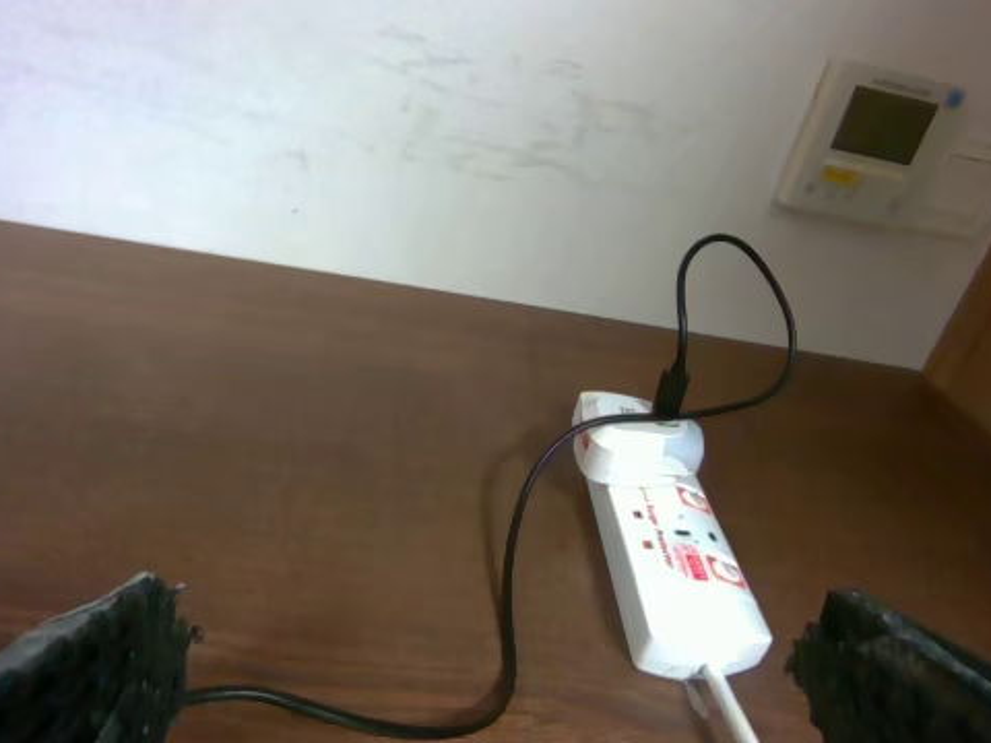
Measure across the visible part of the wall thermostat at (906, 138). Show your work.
Real span ~ 12.9 cm
Edges: (886, 225), (920, 79)
Span in the image = sqrt((920 - 886)**2 + (225 - 79)**2) = 150 px
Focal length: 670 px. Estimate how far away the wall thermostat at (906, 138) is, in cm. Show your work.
Depth = focal length * real span / span in the image = 670 * 12.9 / 150 = 57.6 cm
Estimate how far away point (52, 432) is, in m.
0.355
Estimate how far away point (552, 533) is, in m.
0.371
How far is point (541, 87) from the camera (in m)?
0.553
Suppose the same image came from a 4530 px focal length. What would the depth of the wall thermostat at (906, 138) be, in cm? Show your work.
Depth = focal length * real span / span in the image = 4530 * 12.9 / 150 = 389.6 cm
